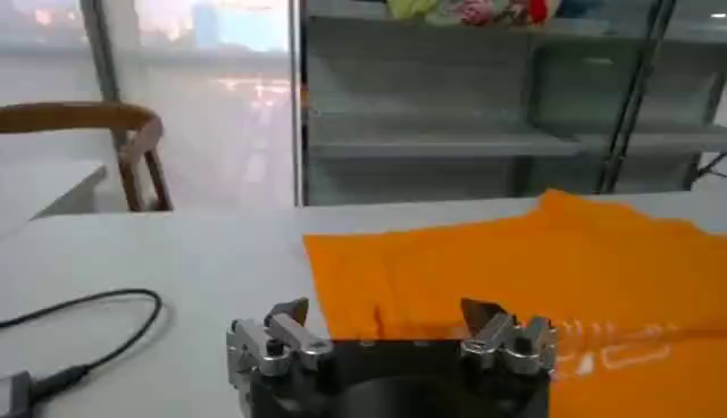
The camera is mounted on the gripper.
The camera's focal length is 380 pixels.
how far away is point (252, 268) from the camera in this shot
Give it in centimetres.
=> 38.1 cm
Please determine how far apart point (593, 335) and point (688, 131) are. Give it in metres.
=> 1.711 m
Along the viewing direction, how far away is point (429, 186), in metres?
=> 1.546 m
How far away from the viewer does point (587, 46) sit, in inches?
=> 47.6 in
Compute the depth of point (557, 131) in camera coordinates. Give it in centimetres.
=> 135.6 cm
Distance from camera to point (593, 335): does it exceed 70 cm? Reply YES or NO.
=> NO
